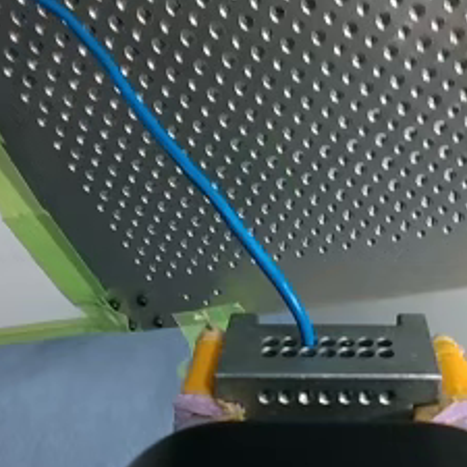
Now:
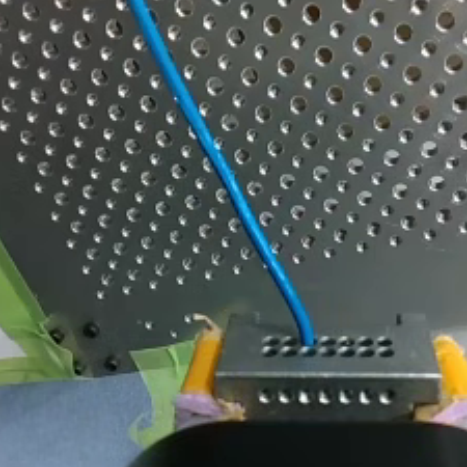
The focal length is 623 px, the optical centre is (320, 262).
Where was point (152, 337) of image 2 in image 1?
[189, 304]
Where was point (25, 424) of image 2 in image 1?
[78, 357]
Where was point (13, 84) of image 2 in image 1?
[80, 139]
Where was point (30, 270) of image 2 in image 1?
[93, 262]
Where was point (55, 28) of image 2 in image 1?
[114, 105]
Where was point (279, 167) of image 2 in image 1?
[284, 195]
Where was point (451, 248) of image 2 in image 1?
[410, 246]
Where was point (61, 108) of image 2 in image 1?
[118, 156]
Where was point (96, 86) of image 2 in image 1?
[146, 143]
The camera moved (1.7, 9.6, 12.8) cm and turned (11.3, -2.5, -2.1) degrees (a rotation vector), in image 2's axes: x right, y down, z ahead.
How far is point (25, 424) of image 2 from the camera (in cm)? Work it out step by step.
In image 1: (78, 357)
Lens distortion: small
Without the rotation = (78, 357) rotated by (-11.3, 2.5, 2.1) degrees = (92, 477)
Disparity in x = 92 − 25 = 67 px
Pixels from centre = 92 − 320 = -228 px
Depth = (focal length × move right − pixels from centre × move ahead) / disparity = (623 × 1.7 − (-228) × 12.8) / 67 = (1059.1 − (-2918.4)) / 67 = 3977.5 / 67 = 59.4 cm
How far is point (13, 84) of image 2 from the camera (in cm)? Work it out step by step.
In image 1: (80, 139)
Lens distortion: small
Without the rotation = (80, 139) rotated by (-11.3, 2.5, 2.1) degrees = (117, 256)
Disparity in y = 256 − 84 = 172 px
Pixels from centre = 256 − 262 = -6 px
Depth = (focal length × move down − pixels from centre × move ahead) / disparity = (623 × 9.6 − (-6) × 12.8) / 172 = (5980.8 − (-76.8)) / 172 = 6057.6 / 172 = 35.2 cm
